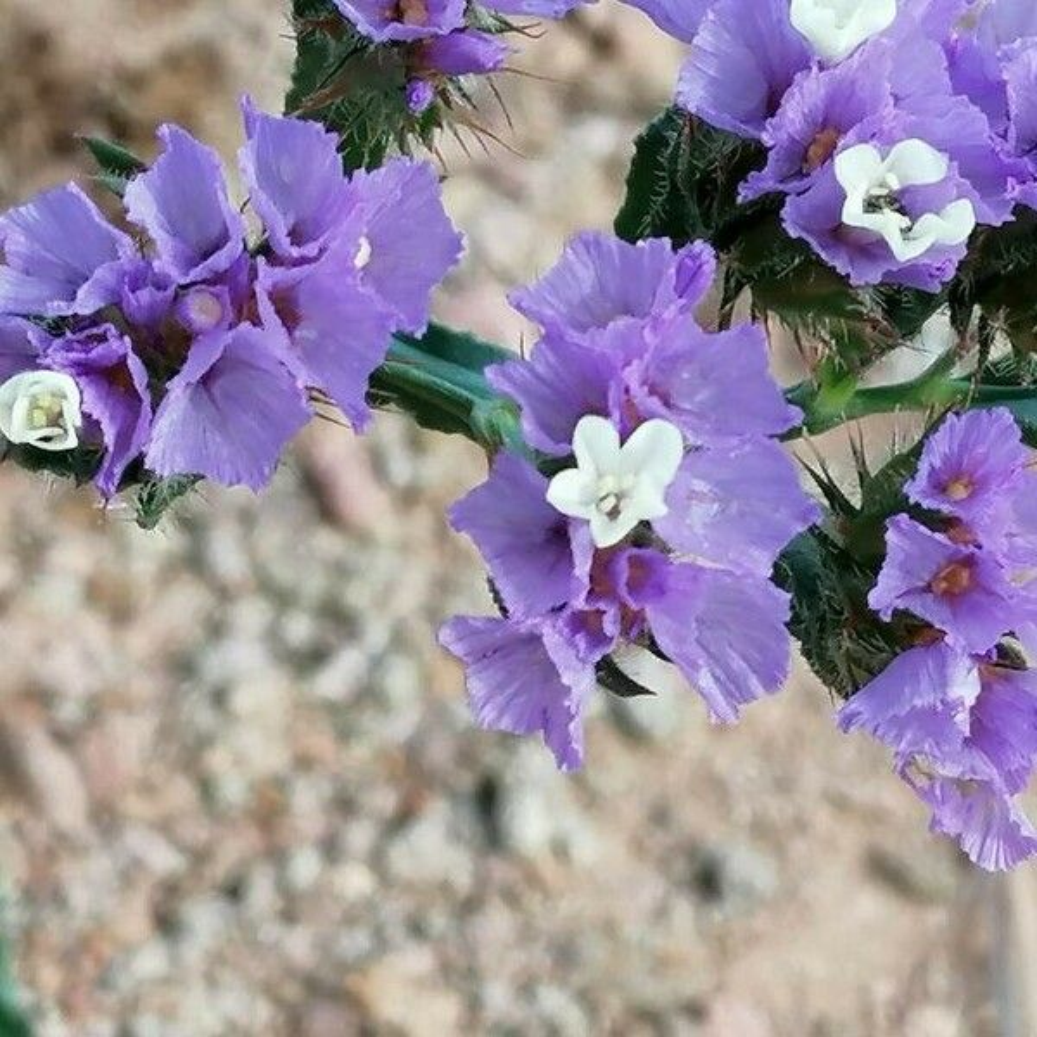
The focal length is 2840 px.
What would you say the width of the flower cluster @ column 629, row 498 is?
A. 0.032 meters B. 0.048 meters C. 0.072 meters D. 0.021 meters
D

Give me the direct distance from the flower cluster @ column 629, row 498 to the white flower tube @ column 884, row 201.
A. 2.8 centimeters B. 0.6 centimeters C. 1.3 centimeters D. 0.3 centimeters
A

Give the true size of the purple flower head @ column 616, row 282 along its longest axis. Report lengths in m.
0.012 meters

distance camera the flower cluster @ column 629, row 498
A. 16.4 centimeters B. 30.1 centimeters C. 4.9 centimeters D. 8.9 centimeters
A

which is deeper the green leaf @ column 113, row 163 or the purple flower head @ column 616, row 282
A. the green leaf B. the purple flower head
A

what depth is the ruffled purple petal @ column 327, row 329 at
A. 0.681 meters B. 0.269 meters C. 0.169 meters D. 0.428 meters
C

